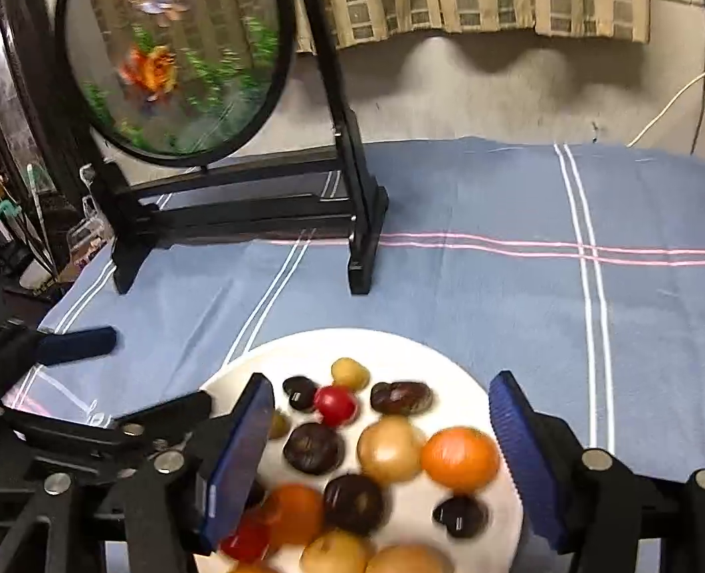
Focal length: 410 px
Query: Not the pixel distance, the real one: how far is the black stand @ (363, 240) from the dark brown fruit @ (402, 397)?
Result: 18.6 centimetres
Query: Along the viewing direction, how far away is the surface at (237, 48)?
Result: 31.9 centimetres
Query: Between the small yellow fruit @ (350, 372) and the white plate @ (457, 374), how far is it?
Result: 7.9 centimetres
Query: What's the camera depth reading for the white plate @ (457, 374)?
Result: 27.3 centimetres
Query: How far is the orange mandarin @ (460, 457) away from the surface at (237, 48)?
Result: 37.1 centimetres
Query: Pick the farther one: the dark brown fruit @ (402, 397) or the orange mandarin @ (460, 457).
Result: The dark brown fruit
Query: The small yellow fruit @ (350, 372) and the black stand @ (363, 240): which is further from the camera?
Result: The black stand
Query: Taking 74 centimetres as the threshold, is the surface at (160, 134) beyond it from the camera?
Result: Nope
